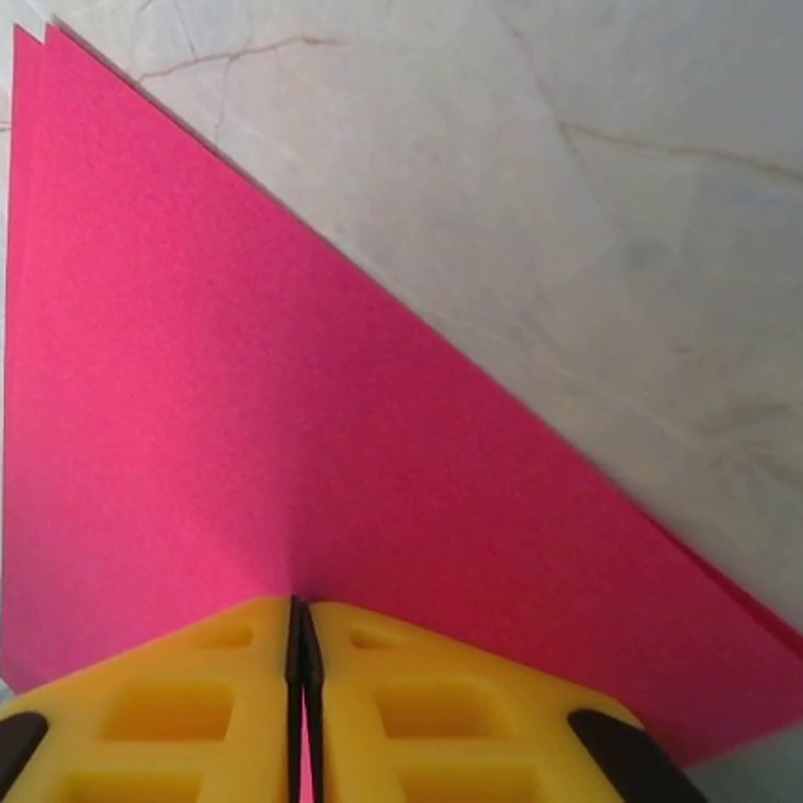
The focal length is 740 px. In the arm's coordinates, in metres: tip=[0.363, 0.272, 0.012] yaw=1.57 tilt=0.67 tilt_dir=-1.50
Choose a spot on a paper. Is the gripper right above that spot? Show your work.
Paper: pixel (236, 424)
Where the gripper would land: (313, 627)
Offset right in the image ≈ -0.010 m
Offset up in the image ≈ 0.028 m
Image right, in the arm's axes = (cos(yaw), sin(yaw)) = (cos(1.57), sin(1.57)) = (0.001, 1.000)
Image up, in the arm's axes = (-sin(yaw), cos(yaw)) = (-1.000, 0.001)
Move = offset right * image right + offset up * image up = -0.010 * (0.001, 1.000) + 0.028 * (-1.000, 0.001) = (-0.028, -0.010) m
New position = tip + move = (0.363, 0.272) + (-0.028, -0.010) = (0.335, 0.262) m
Length of the move = sqrt((-0.028)^2 + (-0.010)^2) = 0.030 m
Lined up (within 0.02 m)? 0.030 >= 0.02, so no
